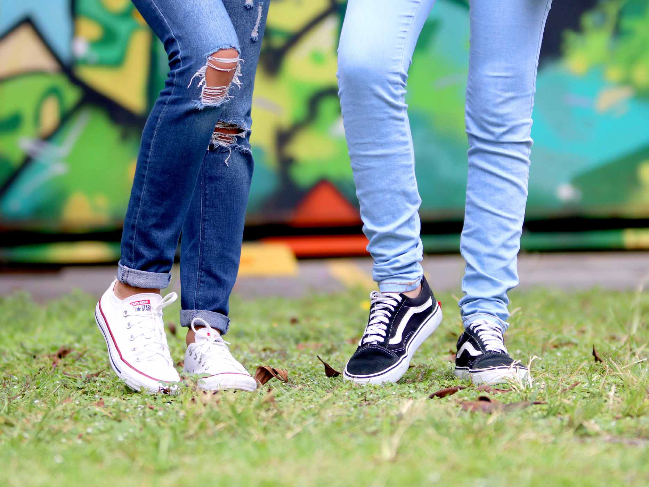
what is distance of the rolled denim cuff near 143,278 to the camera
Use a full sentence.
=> The range from the camera to the rolled denim cuff near 143,278 is 1.98 meters.
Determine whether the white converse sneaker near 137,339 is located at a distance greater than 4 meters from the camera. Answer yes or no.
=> no
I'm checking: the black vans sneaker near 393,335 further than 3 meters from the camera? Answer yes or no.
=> no
